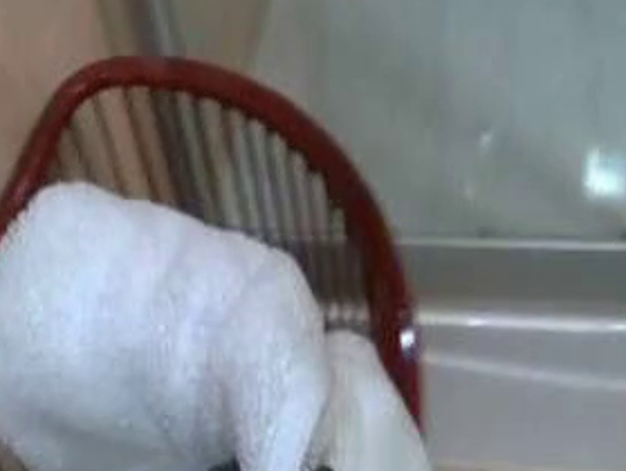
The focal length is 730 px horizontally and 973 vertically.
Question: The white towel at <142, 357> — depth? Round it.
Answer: approximately 19 centimetres

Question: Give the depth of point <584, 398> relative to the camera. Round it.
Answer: approximately 62 centimetres

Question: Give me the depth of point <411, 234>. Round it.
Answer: approximately 61 centimetres

